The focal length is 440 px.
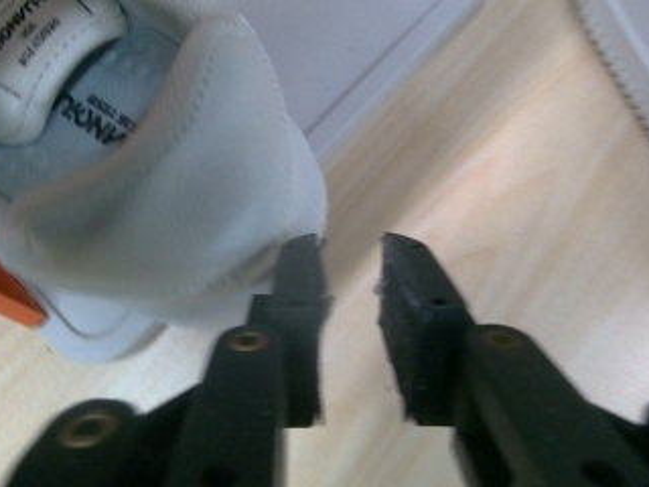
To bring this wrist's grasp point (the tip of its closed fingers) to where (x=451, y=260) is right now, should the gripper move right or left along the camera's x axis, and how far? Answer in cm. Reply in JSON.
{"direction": "right", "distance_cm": 4.4}

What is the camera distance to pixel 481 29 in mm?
191

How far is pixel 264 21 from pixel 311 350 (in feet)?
0.522

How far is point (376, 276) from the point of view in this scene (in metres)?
0.175

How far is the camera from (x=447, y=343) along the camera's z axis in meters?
0.075

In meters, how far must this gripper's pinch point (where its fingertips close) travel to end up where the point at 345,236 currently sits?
0.065

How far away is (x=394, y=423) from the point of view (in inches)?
6.53

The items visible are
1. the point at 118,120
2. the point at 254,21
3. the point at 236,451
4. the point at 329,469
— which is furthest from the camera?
the point at 254,21

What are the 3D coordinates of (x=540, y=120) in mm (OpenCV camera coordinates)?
(89, -51, 184)

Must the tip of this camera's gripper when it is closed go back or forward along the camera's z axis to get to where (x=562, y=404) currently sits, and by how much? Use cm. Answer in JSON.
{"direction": "back", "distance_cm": 5.7}

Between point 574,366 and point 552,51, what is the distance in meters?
0.129

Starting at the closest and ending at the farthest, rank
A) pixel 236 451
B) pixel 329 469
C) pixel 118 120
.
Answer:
pixel 236 451 < pixel 118 120 < pixel 329 469

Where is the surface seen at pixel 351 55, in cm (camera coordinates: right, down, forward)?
(1.1, -7.7, 18.1)

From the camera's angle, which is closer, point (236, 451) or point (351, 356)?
point (236, 451)

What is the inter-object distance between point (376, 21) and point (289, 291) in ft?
0.487

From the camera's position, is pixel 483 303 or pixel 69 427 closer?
pixel 69 427

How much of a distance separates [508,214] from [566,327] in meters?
0.048

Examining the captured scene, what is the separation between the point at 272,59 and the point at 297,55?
1.0 centimetres

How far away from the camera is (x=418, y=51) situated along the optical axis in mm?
182

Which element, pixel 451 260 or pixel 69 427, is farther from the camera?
pixel 451 260

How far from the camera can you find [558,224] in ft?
0.581

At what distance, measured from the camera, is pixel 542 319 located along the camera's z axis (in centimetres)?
17.1

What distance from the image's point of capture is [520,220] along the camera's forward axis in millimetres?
178

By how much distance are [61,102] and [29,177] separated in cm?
2.7

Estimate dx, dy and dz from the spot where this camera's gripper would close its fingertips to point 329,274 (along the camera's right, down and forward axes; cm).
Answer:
(-0.4, 0.5, 6.1)

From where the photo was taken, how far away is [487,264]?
175mm

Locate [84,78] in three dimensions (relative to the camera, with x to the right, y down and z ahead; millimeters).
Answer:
(-81, -56, 144)
